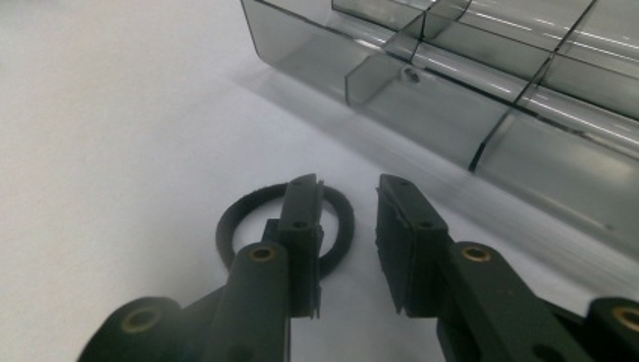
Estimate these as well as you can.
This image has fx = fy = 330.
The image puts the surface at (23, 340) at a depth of 11 cm.
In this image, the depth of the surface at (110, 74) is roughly 19 cm.
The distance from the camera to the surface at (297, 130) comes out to 15 cm.
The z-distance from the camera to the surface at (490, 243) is 11 cm.
